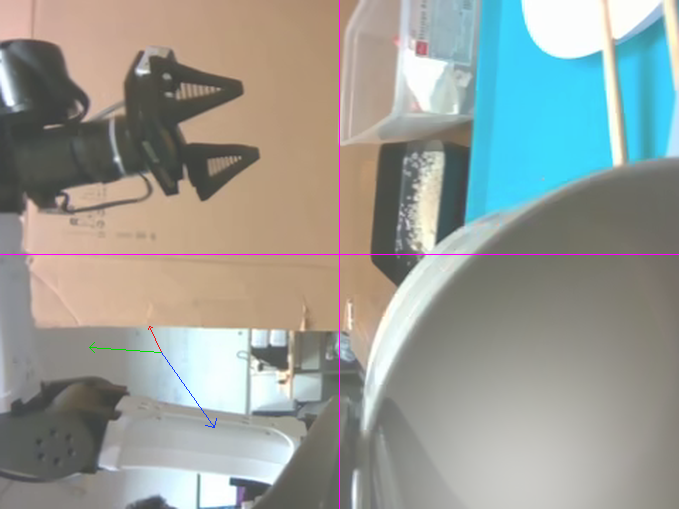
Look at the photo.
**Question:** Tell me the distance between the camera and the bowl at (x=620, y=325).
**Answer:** approx. 13.0 cm

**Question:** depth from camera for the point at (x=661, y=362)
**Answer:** approx. 13.1 cm

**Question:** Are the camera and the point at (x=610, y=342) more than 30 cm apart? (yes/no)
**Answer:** no

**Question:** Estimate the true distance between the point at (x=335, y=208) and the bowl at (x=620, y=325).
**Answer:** approx. 92.0 cm

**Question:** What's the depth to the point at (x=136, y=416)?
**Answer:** approx. 46.1 cm

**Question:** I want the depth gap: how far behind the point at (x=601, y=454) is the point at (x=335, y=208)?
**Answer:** approx. 89.8 cm

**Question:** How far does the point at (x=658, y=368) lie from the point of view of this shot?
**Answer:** approx. 13.2 cm

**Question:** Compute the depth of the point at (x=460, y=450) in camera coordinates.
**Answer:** approx. 13.3 cm

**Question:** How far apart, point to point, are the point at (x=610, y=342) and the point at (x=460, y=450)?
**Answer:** approx. 5.4 cm

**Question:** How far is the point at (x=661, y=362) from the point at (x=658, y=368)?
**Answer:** approx. 0.2 cm

